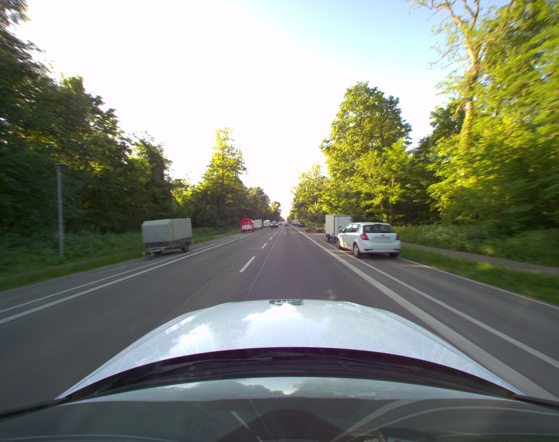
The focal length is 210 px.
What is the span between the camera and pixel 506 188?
28.8ft

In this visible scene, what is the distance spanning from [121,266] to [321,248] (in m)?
9.63

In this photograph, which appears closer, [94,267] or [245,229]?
[94,267]

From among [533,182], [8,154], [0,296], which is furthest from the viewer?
[8,154]

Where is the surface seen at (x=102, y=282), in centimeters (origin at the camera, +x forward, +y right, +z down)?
(616, -532, 183)

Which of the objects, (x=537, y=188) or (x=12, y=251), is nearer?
(x=537, y=188)

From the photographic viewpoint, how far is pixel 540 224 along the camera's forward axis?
8.98m

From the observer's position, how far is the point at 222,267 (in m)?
7.22

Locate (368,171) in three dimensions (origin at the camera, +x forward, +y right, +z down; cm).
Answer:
(2400, 977, -551)

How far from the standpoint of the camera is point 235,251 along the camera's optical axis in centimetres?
1129

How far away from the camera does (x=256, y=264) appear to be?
7.67 metres

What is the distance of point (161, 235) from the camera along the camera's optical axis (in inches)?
438

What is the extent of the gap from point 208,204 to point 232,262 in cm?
4074

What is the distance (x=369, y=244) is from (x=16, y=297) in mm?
10624

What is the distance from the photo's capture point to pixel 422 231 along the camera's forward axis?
49.3 ft

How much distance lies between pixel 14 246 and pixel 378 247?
60.2 feet

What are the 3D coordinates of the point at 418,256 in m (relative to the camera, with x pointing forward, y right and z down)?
(8.88, 5.71, 1.54)

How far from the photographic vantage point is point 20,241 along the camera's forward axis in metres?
11.3

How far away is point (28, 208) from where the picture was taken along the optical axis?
12559 mm

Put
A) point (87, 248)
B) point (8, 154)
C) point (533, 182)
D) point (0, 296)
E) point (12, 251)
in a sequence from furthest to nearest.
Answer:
point (87, 248)
point (8, 154)
point (12, 251)
point (533, 182)
point (0, 296)

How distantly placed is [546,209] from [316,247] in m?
9.74

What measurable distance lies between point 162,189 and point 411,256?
2445cm

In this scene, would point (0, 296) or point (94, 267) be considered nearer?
point (0, 296)
